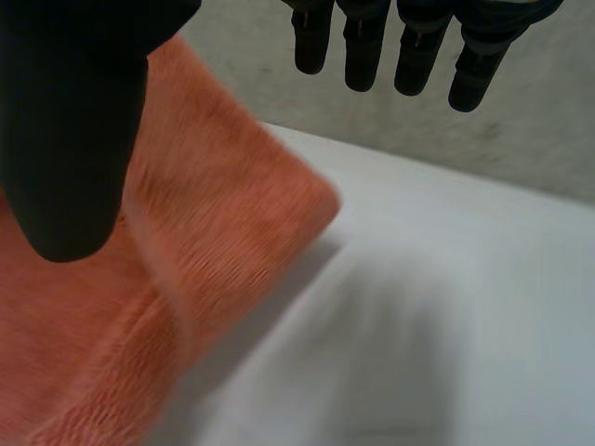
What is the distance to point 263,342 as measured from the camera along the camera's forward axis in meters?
0.337

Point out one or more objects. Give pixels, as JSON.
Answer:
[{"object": "towel", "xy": [186, 278]}]

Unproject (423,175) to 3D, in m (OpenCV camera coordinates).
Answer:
(0.197, -0.068, 0.558)

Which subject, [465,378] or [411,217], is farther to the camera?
[411,217]

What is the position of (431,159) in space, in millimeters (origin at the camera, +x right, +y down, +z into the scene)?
(227, -100, 603)

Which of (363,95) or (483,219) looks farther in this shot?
(363,95)

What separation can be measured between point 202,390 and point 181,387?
1.7 cm

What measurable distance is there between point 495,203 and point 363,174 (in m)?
0.186

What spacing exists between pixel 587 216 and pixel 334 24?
18.49 inches

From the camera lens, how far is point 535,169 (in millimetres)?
532

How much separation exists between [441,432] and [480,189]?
14.12 inches

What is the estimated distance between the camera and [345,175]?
0.552 m

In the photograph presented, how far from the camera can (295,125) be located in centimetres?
71.7

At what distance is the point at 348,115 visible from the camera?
654 mm

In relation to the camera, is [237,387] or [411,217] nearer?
[237,387]

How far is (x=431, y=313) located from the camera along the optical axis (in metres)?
0.368

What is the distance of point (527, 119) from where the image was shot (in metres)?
0.515

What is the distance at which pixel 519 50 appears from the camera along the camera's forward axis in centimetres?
49.2
